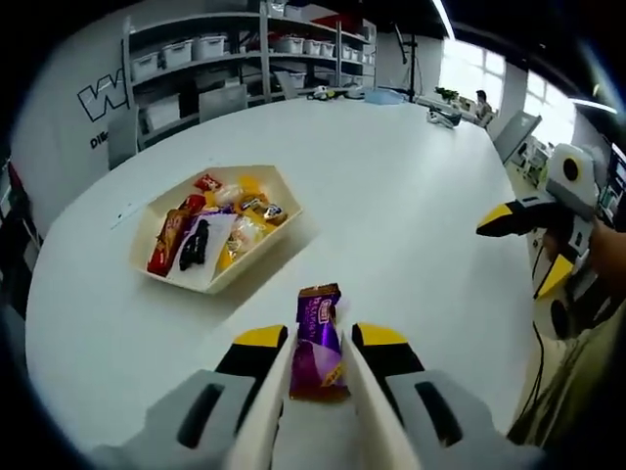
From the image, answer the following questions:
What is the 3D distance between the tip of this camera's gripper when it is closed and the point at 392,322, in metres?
0.069

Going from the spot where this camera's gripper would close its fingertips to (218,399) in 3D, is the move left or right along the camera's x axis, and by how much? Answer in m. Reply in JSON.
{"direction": "left", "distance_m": 0.029}

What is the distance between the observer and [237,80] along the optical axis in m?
1.837

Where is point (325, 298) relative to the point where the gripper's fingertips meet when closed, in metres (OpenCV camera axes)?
(0.008, -0.004, 0.022)

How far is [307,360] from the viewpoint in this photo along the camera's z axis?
10.6 cm

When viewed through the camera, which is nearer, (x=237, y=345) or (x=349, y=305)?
(x=237, y=345)

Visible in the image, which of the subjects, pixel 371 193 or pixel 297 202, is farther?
pixel 371 193

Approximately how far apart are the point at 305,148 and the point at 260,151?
9.6cm

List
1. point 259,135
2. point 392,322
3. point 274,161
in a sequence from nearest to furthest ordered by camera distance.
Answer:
point 392,322, point 274,161, point 259,135

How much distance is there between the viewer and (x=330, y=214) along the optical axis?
24.3 cm

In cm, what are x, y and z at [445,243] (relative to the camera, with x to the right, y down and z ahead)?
(14.9, 1.0, 20.7)

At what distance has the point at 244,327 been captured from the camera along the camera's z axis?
0.473 feet

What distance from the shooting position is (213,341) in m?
0.133

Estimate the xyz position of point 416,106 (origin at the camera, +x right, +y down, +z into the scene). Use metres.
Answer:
(0.736, -0.955, 1.189)

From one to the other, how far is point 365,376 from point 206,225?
183 mm

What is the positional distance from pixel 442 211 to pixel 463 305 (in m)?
0.144

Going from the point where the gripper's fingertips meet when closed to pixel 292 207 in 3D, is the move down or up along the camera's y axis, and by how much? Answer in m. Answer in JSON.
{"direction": "up", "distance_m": 0.078}

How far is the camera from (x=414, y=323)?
144 mm

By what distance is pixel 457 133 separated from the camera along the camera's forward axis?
0.658 m

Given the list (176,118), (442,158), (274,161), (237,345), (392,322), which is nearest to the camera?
(237,345)

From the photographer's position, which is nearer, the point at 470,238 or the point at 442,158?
the point at 470,238

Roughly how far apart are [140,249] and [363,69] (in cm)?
468.6

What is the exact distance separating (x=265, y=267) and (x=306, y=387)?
4.56 inches

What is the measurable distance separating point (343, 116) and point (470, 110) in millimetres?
3184

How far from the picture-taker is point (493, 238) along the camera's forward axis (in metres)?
0.211

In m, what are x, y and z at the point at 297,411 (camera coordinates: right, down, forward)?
(-0.013, 0.117, 0.099)

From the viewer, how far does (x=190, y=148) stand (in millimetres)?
479
